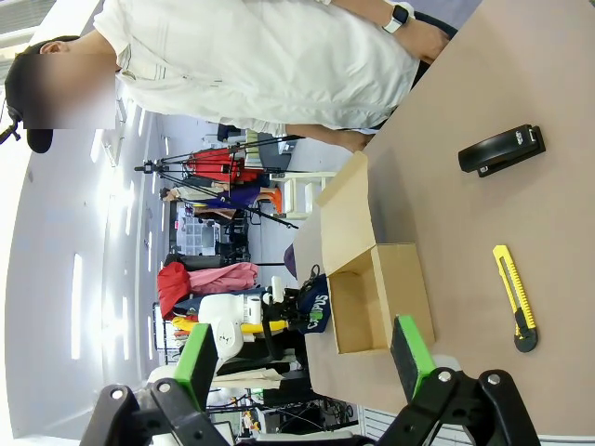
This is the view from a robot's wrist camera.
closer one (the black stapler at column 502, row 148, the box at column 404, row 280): the black stapler
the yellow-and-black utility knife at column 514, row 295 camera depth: 36 cm
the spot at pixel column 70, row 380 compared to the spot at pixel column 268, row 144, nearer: the spot at pixel column 70, row 380
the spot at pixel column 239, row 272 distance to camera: 233 cm
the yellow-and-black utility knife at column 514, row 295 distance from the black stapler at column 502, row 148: 19 cm
